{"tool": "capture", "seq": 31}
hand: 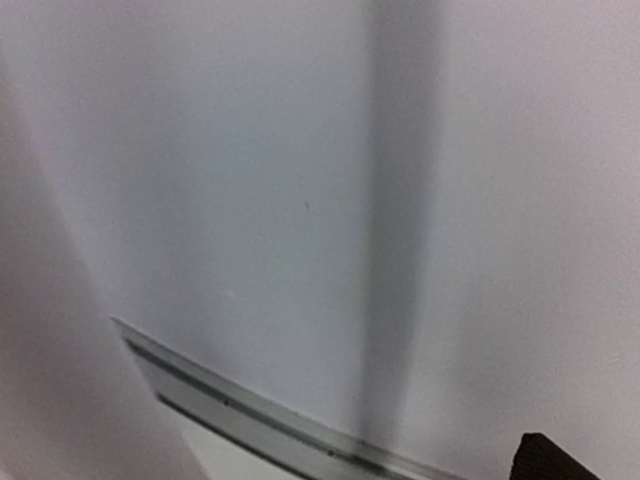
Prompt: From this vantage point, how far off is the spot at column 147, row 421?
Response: 30.2 centimeters

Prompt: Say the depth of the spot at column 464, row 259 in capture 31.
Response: 17.7 centimeters

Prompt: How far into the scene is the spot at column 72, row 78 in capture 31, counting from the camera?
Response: 24.6 centimeters

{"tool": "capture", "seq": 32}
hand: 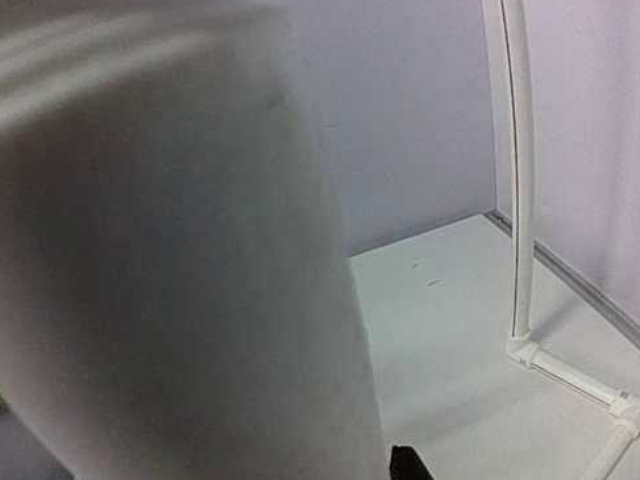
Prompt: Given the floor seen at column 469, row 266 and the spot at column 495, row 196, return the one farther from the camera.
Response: the spot at column 495, row 196

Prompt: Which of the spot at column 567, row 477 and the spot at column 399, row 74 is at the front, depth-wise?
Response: the spot at column 567, row 477

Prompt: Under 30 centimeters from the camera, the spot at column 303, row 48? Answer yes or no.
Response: no

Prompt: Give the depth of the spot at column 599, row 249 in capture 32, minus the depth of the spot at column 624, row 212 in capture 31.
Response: 49.5 centimeters

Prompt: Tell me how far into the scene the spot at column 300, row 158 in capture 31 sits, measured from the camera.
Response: 19.3 centimeters

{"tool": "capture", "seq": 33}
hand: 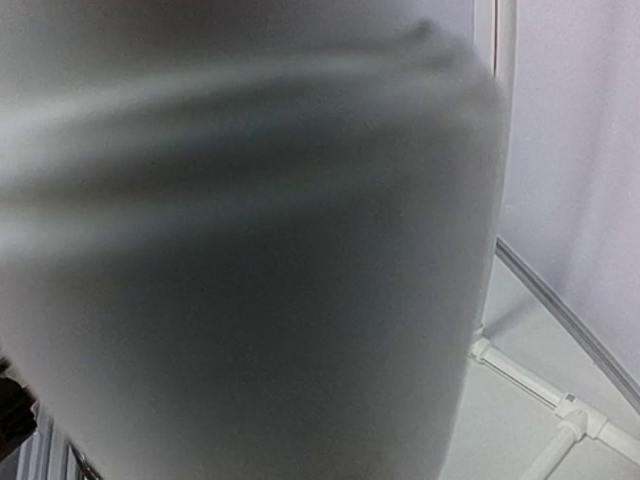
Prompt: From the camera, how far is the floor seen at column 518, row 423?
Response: 49.4 centimeters

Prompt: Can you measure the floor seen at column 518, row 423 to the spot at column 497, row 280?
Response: 27.8 centimeters

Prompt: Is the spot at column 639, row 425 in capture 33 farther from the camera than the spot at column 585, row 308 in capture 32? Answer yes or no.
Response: no

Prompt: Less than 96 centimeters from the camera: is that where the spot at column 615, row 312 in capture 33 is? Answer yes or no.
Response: yes

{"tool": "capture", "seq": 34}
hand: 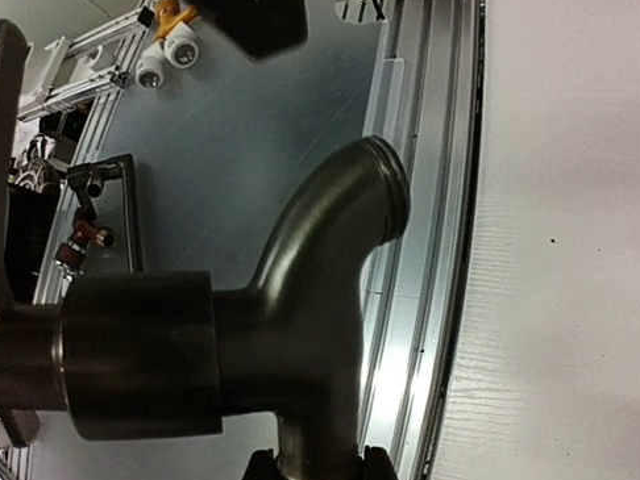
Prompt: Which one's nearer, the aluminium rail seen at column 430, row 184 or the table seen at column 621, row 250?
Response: the table

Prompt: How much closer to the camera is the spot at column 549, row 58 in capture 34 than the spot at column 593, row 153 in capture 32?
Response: 26.6 centimeters

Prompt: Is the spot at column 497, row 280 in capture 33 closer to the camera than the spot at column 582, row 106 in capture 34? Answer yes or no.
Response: no

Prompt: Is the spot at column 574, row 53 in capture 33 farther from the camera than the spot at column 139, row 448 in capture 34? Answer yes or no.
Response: yes

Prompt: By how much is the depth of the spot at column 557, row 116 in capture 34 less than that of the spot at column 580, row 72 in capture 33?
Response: 23.3 centimeters

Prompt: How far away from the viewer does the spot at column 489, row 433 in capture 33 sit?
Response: 49.0 centimeters

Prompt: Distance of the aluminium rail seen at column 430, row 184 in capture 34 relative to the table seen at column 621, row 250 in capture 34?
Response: 14.8 centimeters

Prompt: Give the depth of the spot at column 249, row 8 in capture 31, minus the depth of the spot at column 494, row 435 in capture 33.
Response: -32.1 centimeters

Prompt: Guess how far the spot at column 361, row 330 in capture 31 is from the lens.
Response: 23.3 centimeters

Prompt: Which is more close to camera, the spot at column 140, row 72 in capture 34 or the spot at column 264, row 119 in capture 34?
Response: the spot at column 264, row 119 in capture 34

